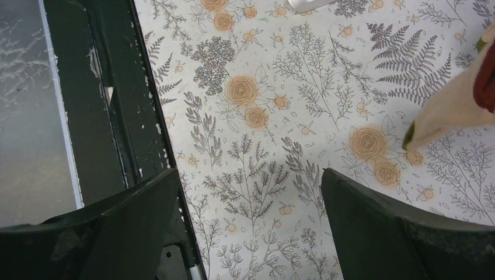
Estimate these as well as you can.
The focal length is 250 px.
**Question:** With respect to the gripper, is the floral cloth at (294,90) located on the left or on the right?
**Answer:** right

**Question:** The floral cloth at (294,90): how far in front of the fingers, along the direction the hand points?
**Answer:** 18.1 cm

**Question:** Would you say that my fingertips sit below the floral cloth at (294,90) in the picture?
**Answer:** yes

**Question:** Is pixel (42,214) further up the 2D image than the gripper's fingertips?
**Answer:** no

